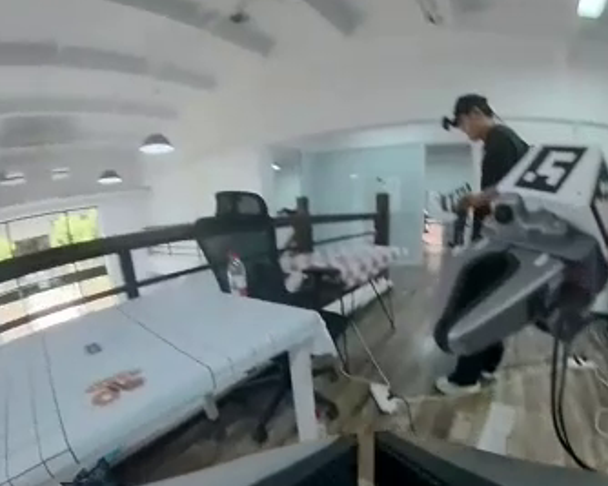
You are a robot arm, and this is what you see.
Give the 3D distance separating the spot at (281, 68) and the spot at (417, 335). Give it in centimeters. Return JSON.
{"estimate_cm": 442}
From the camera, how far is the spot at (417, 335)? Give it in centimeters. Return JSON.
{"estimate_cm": 215}
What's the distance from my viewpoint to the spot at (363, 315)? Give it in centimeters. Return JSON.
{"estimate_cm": 272}
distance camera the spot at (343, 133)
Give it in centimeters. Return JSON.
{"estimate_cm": 398}
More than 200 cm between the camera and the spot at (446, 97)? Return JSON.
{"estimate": true}
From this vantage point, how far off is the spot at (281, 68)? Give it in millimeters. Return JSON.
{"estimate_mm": 4294}
